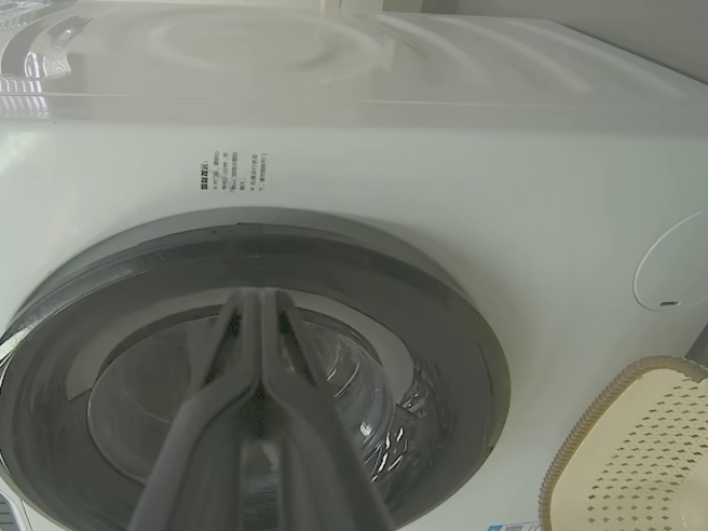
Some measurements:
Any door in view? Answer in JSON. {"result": true}
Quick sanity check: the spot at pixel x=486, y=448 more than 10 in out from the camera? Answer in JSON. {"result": true}
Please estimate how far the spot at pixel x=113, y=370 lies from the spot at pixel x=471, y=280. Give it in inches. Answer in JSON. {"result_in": 12.9}
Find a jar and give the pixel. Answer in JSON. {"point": null}
